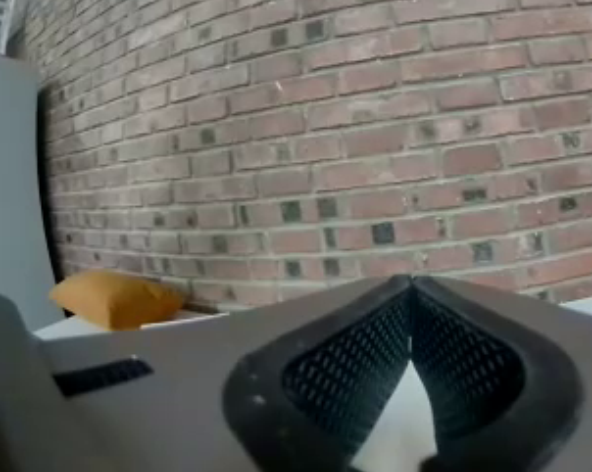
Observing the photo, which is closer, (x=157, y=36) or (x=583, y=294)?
(x=583, y=294)

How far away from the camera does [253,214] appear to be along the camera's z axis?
659 millimetres

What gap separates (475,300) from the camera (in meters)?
0.09

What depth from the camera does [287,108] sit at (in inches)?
22.18

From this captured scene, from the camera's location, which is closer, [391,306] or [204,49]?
[391,306]

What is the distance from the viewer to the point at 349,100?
502 millimetres

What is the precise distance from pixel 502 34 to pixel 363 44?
0.870ft

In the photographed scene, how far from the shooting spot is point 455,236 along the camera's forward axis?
0.49 m

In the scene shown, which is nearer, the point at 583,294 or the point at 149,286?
the point at 583,294

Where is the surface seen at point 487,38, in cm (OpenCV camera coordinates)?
(31.6, -33.4, 35.7)

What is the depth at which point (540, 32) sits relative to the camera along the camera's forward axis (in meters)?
0.31

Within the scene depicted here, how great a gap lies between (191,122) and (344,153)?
0.38 m

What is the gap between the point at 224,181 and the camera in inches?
26.45

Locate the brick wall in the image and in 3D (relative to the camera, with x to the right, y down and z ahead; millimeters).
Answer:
(422, 32), at (206, -356, 406)

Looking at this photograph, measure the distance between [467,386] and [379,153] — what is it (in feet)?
1.57

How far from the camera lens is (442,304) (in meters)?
0.09

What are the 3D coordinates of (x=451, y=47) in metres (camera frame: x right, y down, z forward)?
(0.257, -0.322, 0.393)

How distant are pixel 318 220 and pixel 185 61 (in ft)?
1.61
